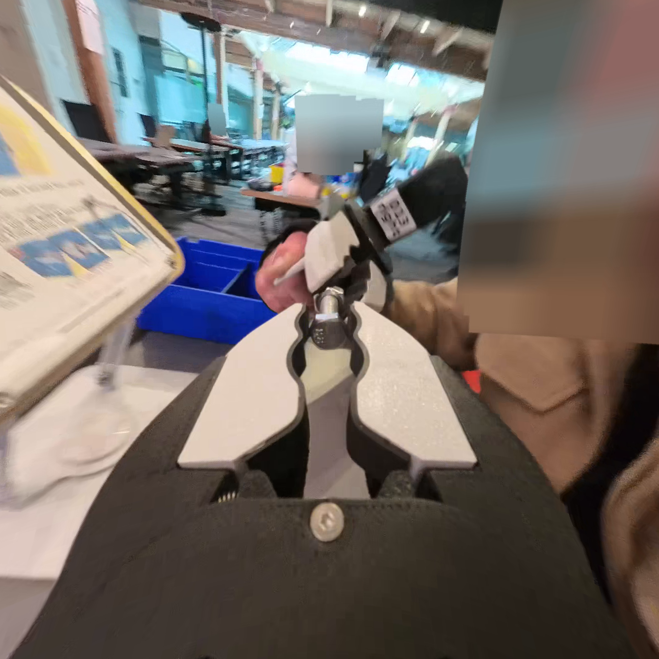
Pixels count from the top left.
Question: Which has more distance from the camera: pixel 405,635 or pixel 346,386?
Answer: pixel 346,386

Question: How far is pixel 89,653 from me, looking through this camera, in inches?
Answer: 1.4 in

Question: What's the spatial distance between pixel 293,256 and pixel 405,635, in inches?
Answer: 7.0 in

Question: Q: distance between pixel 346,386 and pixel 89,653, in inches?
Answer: 16.1 in

